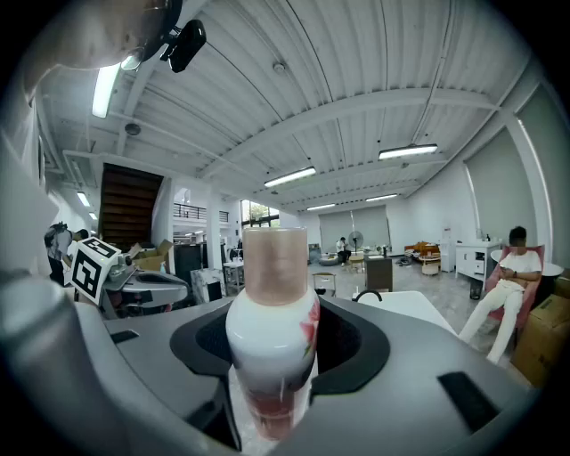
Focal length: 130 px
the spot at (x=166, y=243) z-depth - 1.91 m
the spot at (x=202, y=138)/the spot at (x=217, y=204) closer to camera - the spot at (x=202, y=138)
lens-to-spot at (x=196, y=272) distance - 2.04 m
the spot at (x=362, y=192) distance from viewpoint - 4.35 m
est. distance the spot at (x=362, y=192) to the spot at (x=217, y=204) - 4.67 m
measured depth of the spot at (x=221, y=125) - 1.50 m
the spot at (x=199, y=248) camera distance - 2.62 m
